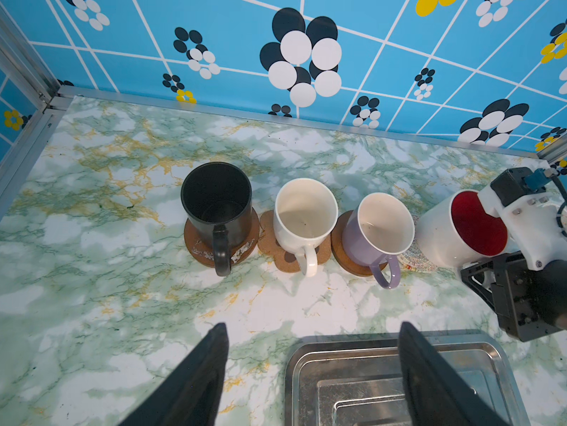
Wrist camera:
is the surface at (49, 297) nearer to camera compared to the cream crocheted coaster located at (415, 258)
yes

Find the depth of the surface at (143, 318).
33.4cm

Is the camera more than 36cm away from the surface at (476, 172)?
yes

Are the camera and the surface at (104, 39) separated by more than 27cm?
yes

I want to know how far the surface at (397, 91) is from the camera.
47.4cm

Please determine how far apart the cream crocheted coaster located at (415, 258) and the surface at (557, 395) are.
28.3cm

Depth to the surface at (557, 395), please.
34.3cm

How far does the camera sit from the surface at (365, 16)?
36.1cm

